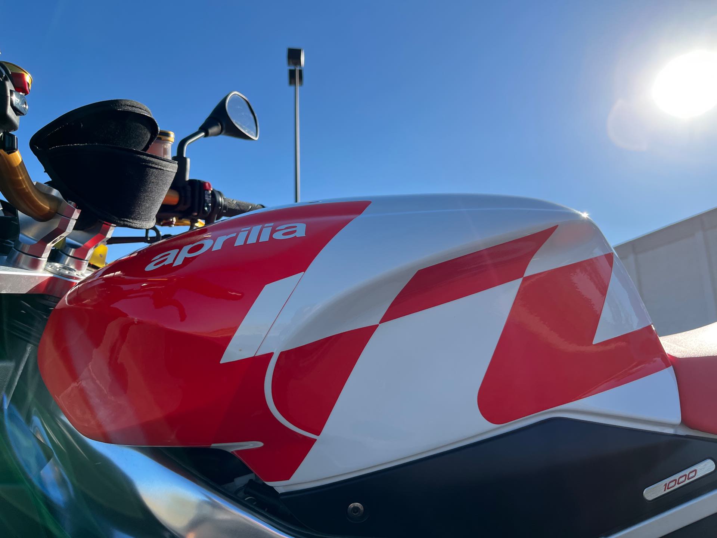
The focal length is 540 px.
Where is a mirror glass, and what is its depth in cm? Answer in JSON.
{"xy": [242, 115], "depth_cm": 90.4}
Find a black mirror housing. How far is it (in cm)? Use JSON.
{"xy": [232, 118], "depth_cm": 87.1}
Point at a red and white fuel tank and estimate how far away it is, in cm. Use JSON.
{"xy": [358, 336], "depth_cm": 54.8}
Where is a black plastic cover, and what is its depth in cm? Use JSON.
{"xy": [106, 161], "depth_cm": 62.0}
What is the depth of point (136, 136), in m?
0.652
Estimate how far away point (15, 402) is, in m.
0.633
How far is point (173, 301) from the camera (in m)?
0.556
